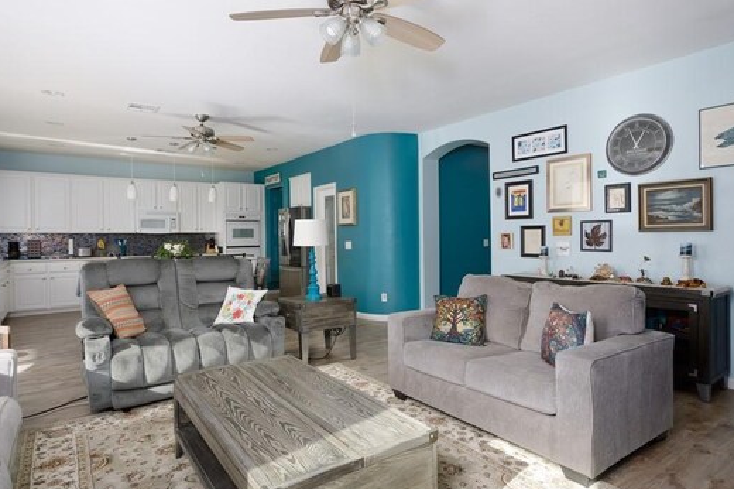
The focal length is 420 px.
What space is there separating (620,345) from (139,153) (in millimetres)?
7551

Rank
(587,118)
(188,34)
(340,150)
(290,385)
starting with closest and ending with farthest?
(290,385)
(188,34)
(587,118)
(340,150)

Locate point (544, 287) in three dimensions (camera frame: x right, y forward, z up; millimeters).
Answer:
(1201, 2865, -293)

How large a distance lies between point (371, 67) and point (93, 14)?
6.63 feet

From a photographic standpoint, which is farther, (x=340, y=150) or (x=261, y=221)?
(x=261, y=221)

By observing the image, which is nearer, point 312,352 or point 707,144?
point 707,144

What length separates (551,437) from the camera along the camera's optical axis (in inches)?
82.8

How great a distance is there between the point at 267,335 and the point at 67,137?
4952 millimetres

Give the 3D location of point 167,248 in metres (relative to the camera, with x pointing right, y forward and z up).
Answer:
(-2.22, 4.71, -0.04)

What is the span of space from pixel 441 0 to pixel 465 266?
15.4ft

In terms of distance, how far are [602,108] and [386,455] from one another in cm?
390

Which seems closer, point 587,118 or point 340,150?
point 587,118

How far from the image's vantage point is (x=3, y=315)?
6052mm

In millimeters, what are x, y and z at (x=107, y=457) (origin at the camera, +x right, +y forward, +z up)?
(-1430, 2340, -1173)

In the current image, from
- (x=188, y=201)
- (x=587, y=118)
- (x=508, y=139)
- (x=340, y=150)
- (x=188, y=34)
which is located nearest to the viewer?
(x=188, y=34)

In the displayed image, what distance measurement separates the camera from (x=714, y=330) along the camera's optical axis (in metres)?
3.06

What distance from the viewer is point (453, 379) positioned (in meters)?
2.63

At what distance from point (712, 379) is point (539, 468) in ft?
5.95

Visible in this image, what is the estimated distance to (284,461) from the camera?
1426mm

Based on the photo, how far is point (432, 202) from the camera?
19.9 feet

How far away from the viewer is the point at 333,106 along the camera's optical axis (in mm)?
4736

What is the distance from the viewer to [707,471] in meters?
2.13

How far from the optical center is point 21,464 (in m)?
2.27
